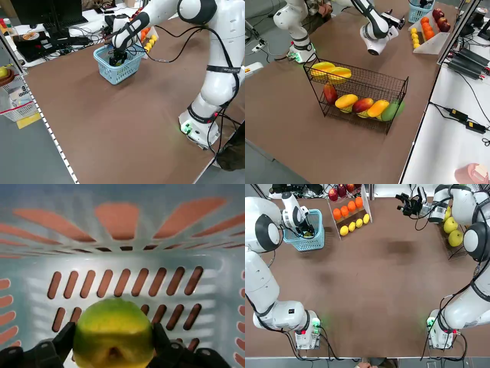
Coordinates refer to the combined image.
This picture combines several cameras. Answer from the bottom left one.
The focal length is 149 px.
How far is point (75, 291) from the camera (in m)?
0.190
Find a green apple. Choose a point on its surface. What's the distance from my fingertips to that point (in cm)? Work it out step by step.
Where the fingertips would meet: at (115, 326), depth ≈ 15.6 cm
Green apple: at (113, 318), depth ≈ 12.6 cm
Forward = object depth − fingertip depth = 12.6 − 15.6 = -3.0 cm
Right of the fingertips ≈ 0.0 cm
Down from the fingertips ≈ -1.6 cm
Straight-line distance = √(forward² + right² + down²) = √((-3.0)² + 0.0² + (-1.6)²) = 3.4 cm
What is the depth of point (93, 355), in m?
0.117
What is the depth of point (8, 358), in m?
0.089
